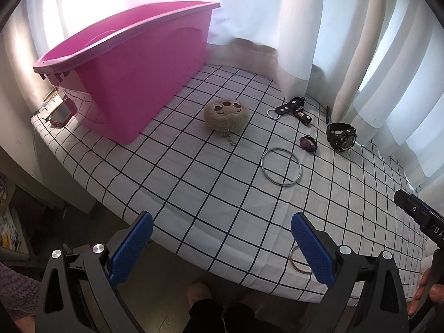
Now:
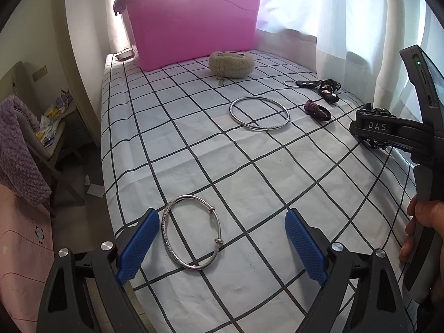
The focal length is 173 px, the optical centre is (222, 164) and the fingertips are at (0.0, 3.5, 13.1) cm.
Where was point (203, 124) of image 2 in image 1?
[263, 200]
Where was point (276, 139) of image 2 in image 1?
[303, 185]
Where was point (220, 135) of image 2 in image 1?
[279, 202]
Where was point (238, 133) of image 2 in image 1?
[285, 194]
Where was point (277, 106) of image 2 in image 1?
[285, 152]
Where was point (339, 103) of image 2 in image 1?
[311, 120]
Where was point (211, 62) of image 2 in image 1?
[214, 122]
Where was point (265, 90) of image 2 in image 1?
[268, 137]
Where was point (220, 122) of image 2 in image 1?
[269, 191]
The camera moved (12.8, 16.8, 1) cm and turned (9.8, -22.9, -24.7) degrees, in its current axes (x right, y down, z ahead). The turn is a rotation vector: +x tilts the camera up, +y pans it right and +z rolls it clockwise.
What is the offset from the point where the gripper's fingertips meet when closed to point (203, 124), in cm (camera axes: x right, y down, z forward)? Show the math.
Same point in image 1: (263, 200)
Lens distortion: small
Without the rotation = (263, 200) rotated by (-9.8, 22.9, 24.7) degrees = (319, 277)
Disparity in y = 277 − 124 = 153 px
Pixels from centre = 277 − 164 = 113 px
Depth = (focal length × move down − pixels from centre × move ahead) / disparity = (173 × 16.8 − 113 × 1) / 153 = (2906.4 − 113) / 153 = 2793.4 / 153 = 18.3 cm
Right of the camera = (x − centre x) × depth / focal length = (203 − 222) × 18.3 / 173 = -2.0 cm
Down from the camera = (y − centre y) × depth / focal length = (124 − 164) × 18.3 / 173 = -4.2 cm
Offset = (right, down, depth) − fingertips = (-2.0, -4.2, 18.3) − (0.0, 3.5, 13.1) = (-2.0, -7.7, 5.2) cm
Between the fingers? no
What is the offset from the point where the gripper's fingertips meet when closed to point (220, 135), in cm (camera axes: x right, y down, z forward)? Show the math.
Same point in image 1: (279, 202)
Lens distortion: small
Without the rotation = (279, 202) rotated by (-9.8, 22.9, 24.7) degrees = (340, 293)
Disparity in y = 293 − 135 = 158 px
Pixels from centre = 293 − 164 = 129 px
Depth = (focal length × move down − pixels from centre × move ahead) / disparity = (173 × 16.8 − 129 × 1) / 158 = (2906.4 − 129) / 158 = 2777.4 / 158 = 17.6 cm
Right of the camera = (x − centre x) × depth / focal length = (220 − 222) × 17.6 / 173 = -0.2 cm
Down from the camera = (y − centre y) × depth / focal length = (135 − 164) × 17.6 / 173 = -3.0 cm
Offset = (right, down, depth) − fingertips = (-0.2, -3.0, 17.6) − (0.0, 3.5, 13.1) = (-0.2, -6.5, 4.5) cm
Between the fingers? no
